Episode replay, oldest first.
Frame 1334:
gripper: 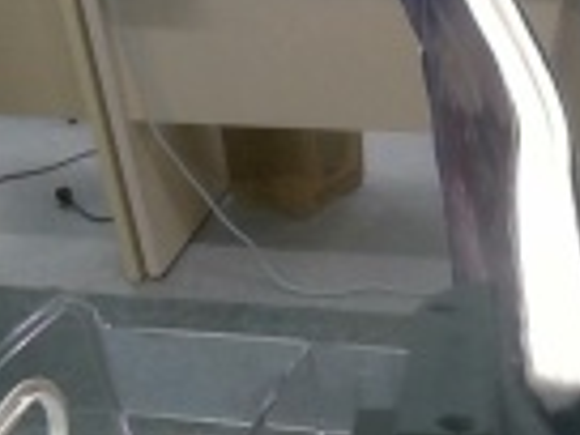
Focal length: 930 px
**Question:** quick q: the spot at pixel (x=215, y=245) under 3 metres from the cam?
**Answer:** Yes

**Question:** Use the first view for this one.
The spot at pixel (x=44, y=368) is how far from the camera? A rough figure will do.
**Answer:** 0.3 metres

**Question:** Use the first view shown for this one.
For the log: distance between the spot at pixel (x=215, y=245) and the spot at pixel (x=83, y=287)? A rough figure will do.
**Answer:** 0.3 metres

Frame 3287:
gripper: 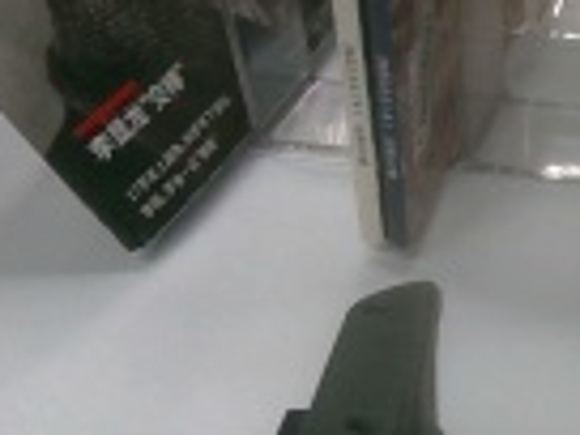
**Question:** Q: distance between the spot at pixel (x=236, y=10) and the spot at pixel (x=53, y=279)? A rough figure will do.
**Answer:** 0.1 metres

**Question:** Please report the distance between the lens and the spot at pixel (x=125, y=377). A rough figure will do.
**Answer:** 0.3 metres

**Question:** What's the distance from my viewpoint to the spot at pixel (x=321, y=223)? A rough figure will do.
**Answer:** 0.3 metres

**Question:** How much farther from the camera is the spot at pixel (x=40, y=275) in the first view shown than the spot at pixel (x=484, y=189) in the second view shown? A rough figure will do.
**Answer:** 1.6 metres

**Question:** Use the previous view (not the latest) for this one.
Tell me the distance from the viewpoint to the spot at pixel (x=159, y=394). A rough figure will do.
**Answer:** 0.4 metres

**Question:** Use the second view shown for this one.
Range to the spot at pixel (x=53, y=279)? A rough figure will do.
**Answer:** 0.3 metres

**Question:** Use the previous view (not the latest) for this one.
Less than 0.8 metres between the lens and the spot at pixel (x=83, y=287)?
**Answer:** No

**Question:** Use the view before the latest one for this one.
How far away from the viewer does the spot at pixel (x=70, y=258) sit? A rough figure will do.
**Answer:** 2.0 metres

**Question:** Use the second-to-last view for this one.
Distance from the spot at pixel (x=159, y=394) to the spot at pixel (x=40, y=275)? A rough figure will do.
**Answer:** 1.6 metres

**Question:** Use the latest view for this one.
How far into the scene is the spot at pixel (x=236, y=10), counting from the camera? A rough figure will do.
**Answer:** 0.3 metres

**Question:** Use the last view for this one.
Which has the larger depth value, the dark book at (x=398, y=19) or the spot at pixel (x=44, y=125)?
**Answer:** The spot at pixel (x=44, y=125)

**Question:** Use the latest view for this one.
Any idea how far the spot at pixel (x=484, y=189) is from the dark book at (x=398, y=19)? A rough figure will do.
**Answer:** 0.1 metres

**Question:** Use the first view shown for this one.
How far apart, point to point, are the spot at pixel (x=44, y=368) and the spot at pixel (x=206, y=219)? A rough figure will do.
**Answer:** 1.7 metres

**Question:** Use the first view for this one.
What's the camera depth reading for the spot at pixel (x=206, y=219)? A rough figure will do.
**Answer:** 2.0 metres

